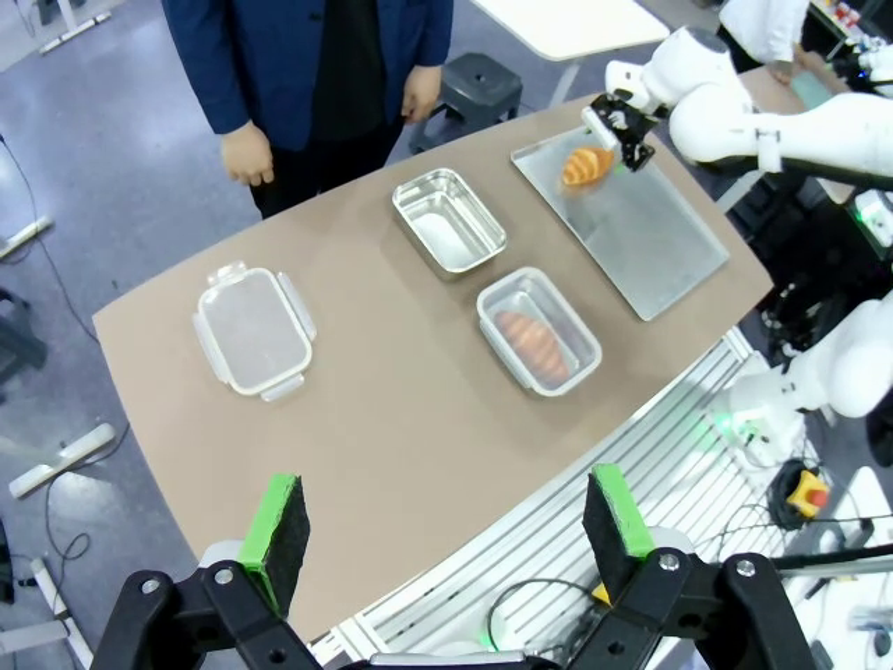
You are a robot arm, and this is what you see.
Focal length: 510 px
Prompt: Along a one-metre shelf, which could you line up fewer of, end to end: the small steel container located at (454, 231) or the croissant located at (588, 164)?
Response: the small steel container

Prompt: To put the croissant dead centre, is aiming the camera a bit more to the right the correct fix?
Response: yes

